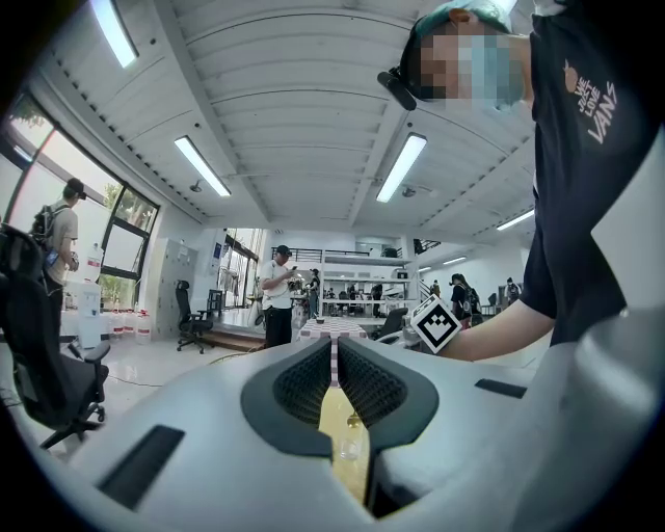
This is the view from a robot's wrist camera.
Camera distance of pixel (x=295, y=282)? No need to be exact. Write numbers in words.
two hundred seventeen centimetres
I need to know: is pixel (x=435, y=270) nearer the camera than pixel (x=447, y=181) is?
nope
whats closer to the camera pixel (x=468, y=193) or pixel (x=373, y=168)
pixel (x=373, y=168)
